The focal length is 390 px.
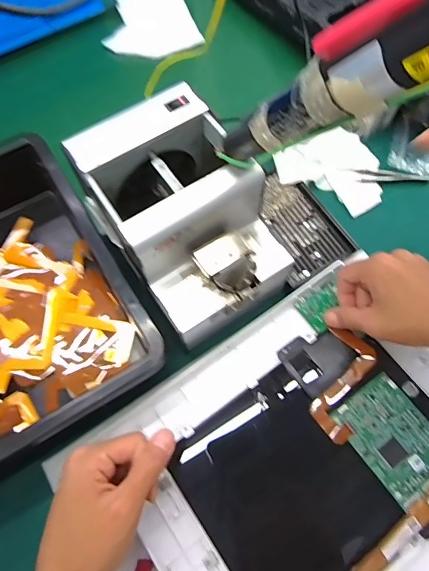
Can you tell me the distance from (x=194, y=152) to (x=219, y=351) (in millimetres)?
196

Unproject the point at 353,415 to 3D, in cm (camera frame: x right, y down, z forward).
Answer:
(12.8, 11.9, 35.5)

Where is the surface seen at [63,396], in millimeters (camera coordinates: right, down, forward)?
(-149, 109, 380)

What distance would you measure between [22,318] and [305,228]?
31.9 centimetres

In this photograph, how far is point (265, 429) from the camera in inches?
22.64

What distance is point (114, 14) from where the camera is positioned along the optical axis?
0.604 meters

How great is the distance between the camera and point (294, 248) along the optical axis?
42.9 cm

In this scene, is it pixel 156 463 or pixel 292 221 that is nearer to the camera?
pixel 156 463

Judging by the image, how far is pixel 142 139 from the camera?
1.064 ft

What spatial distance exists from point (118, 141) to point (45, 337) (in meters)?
0.207

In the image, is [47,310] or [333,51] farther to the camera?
[47,310]

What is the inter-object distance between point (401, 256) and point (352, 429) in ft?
0.531

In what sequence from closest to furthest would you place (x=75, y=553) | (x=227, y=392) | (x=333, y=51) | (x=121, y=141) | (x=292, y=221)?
(x=333, y=51)
(x=75, y=553)
(x=121, y=141)
(x=227, y=392)
(x=292, y=221)

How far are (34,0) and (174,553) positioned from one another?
687 millimetres

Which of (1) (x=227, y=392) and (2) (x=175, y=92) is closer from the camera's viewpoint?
(2) (x=175, y=92)

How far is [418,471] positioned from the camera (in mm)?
337

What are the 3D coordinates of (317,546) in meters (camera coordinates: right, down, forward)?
(0.136, 0.343, 0.509)

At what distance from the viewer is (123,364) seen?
39.2cm

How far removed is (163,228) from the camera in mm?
296

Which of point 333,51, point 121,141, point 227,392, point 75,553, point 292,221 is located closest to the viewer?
point 333,51

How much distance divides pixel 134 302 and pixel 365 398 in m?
0.229

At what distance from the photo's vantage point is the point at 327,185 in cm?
47.2

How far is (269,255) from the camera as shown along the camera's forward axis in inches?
13.86
